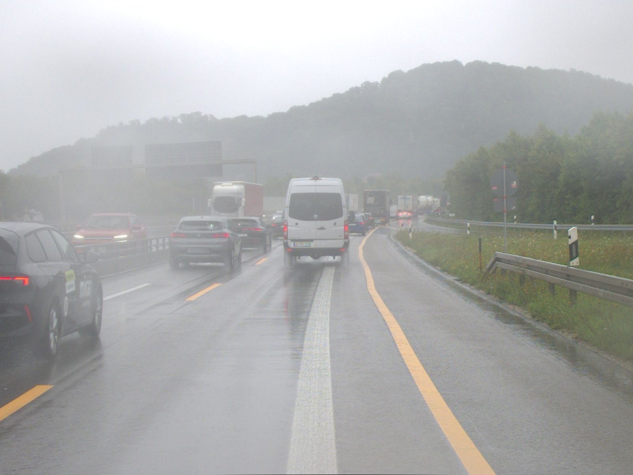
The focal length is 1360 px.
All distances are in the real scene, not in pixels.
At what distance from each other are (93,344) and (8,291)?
10.8ft

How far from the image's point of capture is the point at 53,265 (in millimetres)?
13037

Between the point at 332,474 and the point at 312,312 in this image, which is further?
the point at 312,312

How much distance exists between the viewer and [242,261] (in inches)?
1492

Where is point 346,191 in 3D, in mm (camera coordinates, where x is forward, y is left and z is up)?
(39389, -865, 1323)

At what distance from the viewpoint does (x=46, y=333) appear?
12955 mm

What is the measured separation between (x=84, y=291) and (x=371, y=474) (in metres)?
5.55

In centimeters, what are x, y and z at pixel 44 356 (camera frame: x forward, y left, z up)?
(1290, 258, -113)

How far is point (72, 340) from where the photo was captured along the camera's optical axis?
13.1 meters

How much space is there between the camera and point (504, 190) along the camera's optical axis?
34.7 meters

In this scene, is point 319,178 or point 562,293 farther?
point 319,178

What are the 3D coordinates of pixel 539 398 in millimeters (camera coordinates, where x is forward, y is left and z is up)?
(11250, -1851, -1331)

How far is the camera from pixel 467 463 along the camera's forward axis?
27.8 feet

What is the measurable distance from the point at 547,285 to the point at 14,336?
12.0 m

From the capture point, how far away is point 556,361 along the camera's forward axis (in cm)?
1422

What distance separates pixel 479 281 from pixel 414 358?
16.9 m

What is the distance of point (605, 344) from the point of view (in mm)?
16014

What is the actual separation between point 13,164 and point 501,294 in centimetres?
1516

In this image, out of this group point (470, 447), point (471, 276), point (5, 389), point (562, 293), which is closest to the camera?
point (470, 447)

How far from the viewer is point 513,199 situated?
114 feet

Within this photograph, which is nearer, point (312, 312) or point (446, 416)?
point (446, 416)

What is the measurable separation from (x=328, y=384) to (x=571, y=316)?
24.5ft

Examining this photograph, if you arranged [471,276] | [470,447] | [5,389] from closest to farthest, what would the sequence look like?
[470,447] → [5,389] → [471,276]
